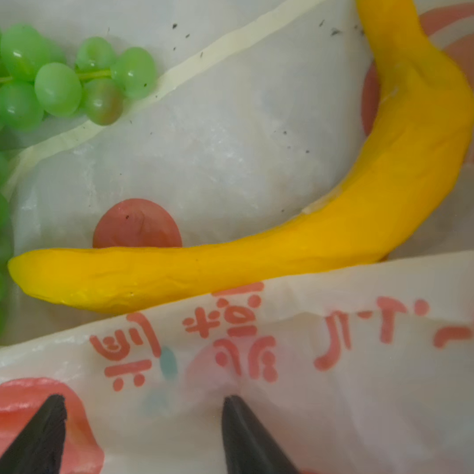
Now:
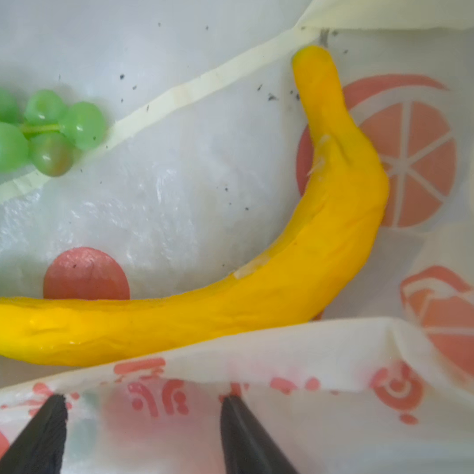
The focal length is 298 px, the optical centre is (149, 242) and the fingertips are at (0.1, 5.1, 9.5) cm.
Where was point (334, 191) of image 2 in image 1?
[414, 114]
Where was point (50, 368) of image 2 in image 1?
[110, 312]
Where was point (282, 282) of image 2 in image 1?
[362, 211]
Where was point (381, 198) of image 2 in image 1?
[469, 117]
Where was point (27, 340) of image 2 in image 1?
[87, 283]
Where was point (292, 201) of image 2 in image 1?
[357, 140]
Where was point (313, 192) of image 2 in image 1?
[388, 120]
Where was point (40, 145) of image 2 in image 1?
[92, 90]
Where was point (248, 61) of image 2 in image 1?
out of view
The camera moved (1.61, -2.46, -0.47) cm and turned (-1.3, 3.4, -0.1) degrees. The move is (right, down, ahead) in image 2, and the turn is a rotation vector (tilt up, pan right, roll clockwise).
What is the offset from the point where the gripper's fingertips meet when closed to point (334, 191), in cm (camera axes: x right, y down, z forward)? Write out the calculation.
Match in image 1: (414, 114)
Lens distortion: small
Without the rotation = (414, 114) rotated by (1.3, -3.4, 0.1) degrees = (386, 113)
Parallax in y = 113 - 191 = -78 px
Pixels from centre = 113 - 242 = -129 px
Depth = (focal length * move down - pixels from centre * move ahead) / parallax = (298 * (-2.46) - (-129) * (-0.47)) / (-78) = (-733.08 - 60.63) / (-78) = -793.71 / (-78) = 10.2 cm
Right of the camera ≈ 6.4 cm
Down from the camera ≈ -1.6 cm
From the fingertips = (right, down, depth) - fingertips = (6.4, -1.6, 10.2) - (0.1, 5.1, 9.5) = (6.3, -6.7, 0.7) cm
Between the fingers? no
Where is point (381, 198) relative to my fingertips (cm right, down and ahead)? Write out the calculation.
Match in image 1: (469, 117)
Lens distortion: small
Without the rotation = (469, 117) rotated by (1.3, -3.4, 0.1) degrees = (436, 117)
Parallax in y = 117 - 198 = -81 px
Pixels from centre = 117 - 242 = -125 px
Depth = (focal length * move down - pixels from centre * move ahead) / parallax = (298 * (-2.46) - (-125) * (-0.47)) / (-81) = (-733.08 - 58.75) / (-81) = -791.83 / (-81) = 9.8 cm
Right of the camera = (x - centre x) * depth / focal length = (381 - 149) * 9.8 / 298 = 7.6 cm
Down from the camera = (y - centre y) * depth / focal length = (198 - 242) * 9.8 / 298 = -1.4 cm
From the fingertips = (right, down, depth) - fingertips = (7.6, -1.4, 9.8) - (0.1, 5.1, 9.5) = (7.5, -6.5, 0.3) cm
Between the fingers? no
